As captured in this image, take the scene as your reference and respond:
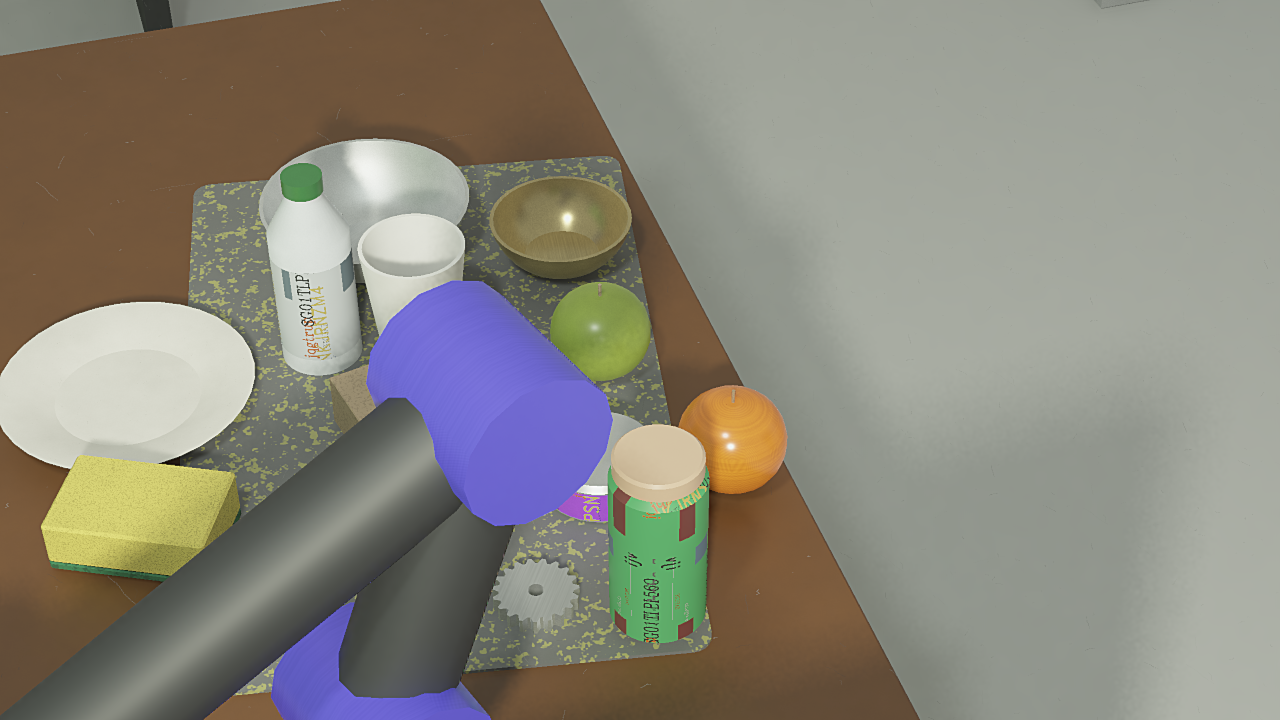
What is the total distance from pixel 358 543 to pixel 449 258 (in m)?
0.596

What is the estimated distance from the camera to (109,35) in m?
3.401

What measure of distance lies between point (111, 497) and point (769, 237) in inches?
63.47

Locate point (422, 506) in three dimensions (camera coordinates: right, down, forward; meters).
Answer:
(-0.107, 0.072, 1.092)

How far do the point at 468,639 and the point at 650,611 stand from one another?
0.965ft

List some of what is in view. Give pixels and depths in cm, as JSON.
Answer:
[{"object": "sponge", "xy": [137, 517], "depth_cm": 150.1}, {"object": "gear", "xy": [542, 606], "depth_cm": 147.8}]

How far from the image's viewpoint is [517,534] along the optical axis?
1544 mm

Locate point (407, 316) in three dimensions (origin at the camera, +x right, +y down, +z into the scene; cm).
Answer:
(-11.6, -2.2, 110.9)

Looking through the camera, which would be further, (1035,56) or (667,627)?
(1035,56)

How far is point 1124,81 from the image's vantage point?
3299mm

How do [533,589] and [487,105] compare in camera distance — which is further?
[487,105]

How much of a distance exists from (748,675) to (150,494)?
0.427 metres

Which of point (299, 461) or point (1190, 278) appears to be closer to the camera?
point (299, 461)

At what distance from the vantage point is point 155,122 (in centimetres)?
193.0

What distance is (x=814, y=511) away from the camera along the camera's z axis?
8.574ft

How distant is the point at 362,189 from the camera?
1.820 meters

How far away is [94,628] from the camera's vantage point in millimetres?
1482

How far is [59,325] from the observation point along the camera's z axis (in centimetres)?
169.1
